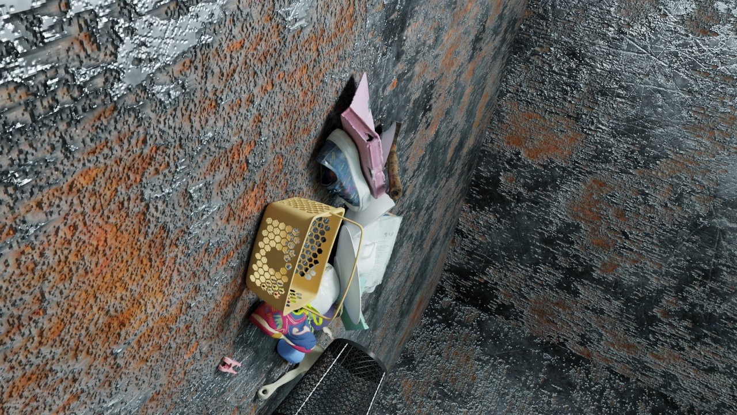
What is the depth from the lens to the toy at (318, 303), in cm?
119.5
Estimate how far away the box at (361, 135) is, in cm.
105.3
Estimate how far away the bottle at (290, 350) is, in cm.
123.2
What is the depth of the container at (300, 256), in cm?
90.4
